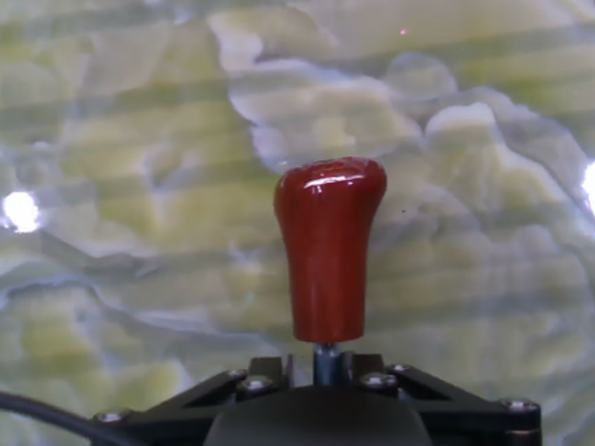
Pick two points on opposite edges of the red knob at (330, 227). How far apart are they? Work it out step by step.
Actual size ~ 6.7 cm
Opposite edges: (330, 161), (330, 342)
Size in pixels = 342 - 161 = 181 px
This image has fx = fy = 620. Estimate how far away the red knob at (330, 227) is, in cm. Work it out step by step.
Distance = focal length * actual size / size in pixels = 620 * 6.7 / 181 = 23.0 cm
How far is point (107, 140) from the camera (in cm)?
29.4
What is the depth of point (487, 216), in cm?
29.0
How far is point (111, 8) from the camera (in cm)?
29.2
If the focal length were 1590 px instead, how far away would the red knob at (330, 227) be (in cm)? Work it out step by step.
Distance = focal length * actual size / size in pixels = 1590 * 6.7 / 181 = 58.9 cm
